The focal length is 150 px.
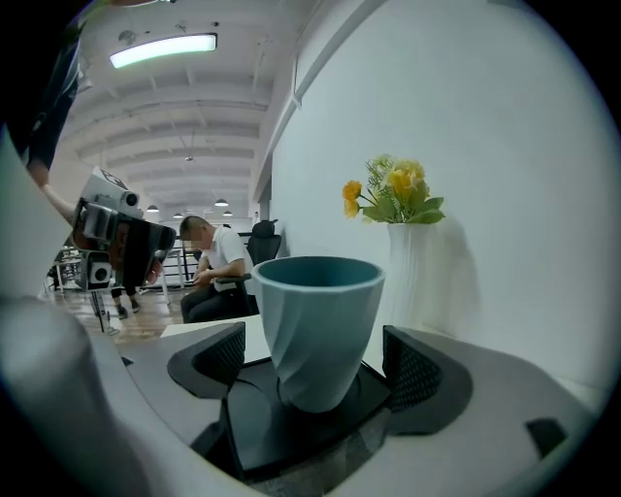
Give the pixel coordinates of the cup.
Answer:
(315, 325)

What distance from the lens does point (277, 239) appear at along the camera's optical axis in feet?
3.944

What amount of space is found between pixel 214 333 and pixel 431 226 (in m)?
0.292

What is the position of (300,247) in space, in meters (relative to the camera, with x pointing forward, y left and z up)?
(1.013, 0.072, 0.023)

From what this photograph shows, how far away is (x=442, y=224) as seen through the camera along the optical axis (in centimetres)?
25.3

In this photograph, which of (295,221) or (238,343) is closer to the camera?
(238,343)

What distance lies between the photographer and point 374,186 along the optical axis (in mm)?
240

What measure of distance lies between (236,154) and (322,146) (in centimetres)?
422.1

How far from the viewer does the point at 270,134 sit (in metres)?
1.714

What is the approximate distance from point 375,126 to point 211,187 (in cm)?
558.8

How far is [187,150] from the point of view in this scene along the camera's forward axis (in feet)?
9.231

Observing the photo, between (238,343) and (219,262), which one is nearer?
(238,343)

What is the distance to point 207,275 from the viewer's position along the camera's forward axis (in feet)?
2.754

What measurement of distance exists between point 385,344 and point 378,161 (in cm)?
27.2

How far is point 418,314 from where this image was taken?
0.686 ft

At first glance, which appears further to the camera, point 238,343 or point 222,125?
point 222,125

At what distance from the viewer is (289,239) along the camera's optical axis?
1.235 metres

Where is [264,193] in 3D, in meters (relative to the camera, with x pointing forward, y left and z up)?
(3.658, 1.233, 1.512)
